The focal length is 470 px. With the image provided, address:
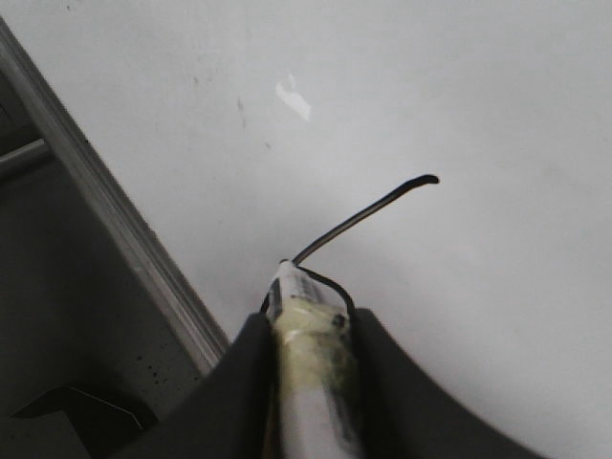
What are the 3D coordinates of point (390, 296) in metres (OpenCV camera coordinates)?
(0.029, 0.028, 0.167)

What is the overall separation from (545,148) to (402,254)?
5.6 cm

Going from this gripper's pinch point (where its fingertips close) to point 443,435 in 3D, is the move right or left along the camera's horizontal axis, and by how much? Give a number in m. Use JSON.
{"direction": "right", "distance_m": 0.017}

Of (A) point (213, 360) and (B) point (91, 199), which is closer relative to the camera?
(A) point (213, 360)

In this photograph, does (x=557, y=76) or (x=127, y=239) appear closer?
(x=557, y=76)

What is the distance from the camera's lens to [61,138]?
0.770 feet

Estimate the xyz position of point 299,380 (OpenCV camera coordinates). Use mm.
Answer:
(-2, 28, 83)

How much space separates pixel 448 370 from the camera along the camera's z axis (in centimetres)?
15.9

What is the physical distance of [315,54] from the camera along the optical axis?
7.01 inches

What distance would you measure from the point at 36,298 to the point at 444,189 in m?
1.235

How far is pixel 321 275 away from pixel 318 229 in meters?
0.018

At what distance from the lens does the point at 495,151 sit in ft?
0.494

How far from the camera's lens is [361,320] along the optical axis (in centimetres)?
10.6

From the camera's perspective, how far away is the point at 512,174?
0.487 feet

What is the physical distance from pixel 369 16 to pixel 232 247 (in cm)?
10.3

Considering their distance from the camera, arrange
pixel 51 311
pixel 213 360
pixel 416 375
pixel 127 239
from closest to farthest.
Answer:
pixel 416 375 < pixel 213 360 < pixel 127 239 < pixel 51 311

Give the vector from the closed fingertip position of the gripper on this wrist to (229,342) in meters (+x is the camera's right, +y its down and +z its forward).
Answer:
(-0.034, 0.019, 0.075)

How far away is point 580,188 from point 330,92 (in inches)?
3.53

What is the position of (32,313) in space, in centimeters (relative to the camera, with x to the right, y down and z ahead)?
(-67.4, 22.8, 114.9)

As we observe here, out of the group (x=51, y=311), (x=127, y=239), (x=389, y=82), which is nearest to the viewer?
(x=389, y=82)

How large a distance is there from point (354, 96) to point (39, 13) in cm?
18.8

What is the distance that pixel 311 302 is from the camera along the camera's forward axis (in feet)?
0.355

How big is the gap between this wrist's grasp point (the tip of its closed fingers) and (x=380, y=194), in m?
0.070

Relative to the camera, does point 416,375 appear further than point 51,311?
No

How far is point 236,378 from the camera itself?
8.3cm

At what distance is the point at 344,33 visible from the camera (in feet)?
0.565

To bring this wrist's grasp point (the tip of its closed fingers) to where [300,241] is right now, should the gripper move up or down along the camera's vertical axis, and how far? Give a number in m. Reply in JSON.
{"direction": "up", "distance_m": 0.023}
